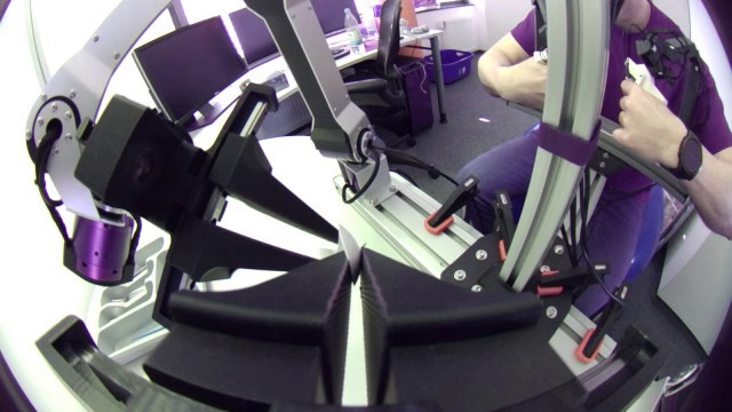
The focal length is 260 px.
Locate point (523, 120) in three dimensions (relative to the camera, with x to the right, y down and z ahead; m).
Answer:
(1.357, -0.533, 1.732)

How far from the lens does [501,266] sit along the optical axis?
10.54 inches

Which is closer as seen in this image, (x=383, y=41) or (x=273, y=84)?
(x=383, y=41)

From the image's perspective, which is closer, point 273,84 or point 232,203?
point 232,203

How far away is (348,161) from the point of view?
40.9 centimetres

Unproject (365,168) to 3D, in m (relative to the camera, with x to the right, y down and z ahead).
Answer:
(0.015, -0.027, 0.395)

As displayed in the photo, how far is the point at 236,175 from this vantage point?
0.119m

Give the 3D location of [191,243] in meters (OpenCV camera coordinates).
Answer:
(-0.084, 0.029, 0.112)

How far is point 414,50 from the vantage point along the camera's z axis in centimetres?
174.7

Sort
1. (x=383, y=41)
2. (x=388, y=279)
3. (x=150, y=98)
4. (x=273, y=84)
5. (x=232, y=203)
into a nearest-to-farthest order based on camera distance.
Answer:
(x=388, y=279)
(x=232, y=203)
(x=383, y=41)
(x=273, y=84)
(x=150, y=98)

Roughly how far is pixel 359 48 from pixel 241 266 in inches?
61.37

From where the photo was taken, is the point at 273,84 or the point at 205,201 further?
the point at 273,84

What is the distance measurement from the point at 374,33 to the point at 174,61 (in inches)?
52.97

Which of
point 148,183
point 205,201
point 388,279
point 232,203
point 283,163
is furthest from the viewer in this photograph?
point 283,163

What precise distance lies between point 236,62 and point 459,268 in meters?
1.578

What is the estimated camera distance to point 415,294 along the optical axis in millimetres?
55

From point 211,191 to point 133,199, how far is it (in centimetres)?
4.9

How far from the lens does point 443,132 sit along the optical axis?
1.843 meters

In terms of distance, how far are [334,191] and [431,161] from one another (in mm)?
1239

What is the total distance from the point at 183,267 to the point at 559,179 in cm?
20.9

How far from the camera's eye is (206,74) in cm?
112.0

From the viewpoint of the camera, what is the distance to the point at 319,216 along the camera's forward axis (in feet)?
0.428

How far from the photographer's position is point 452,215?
0.344 meters
